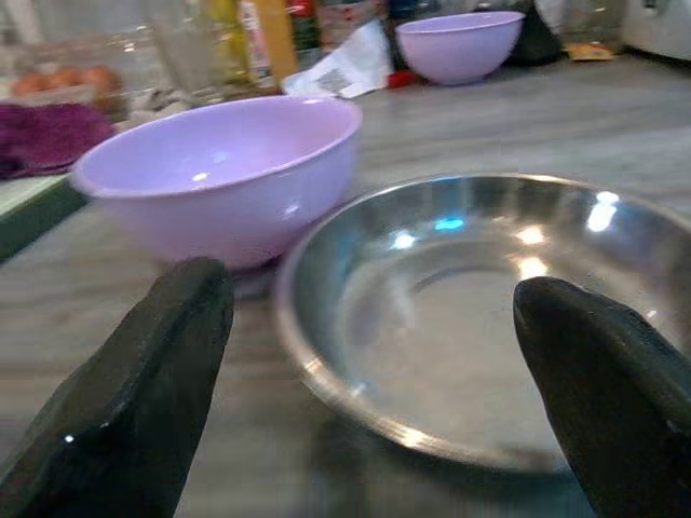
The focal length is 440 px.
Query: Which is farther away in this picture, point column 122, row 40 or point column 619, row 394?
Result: point column 122, row 40
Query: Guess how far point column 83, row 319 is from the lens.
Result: about 21.5 centimetres
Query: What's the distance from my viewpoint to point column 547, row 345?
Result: about 8.8 centimetres
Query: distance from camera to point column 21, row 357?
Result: about 19.7 centimetres
